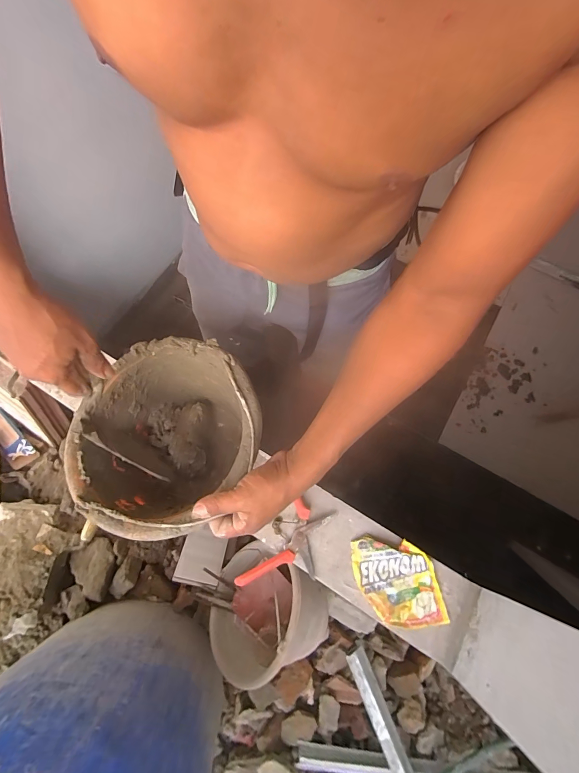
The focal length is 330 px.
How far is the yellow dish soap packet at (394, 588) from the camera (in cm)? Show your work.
Edge pixels: (351, 541), (449, 623)
Real size: about 19.3 cm
Size in the image = sqrt((449 - 351)^2 + (623 - 541)^2) = 128 px
Distance from the camera = focal length * real size / size in the image = 330 * 19.3 / 128 = 49.8 cm
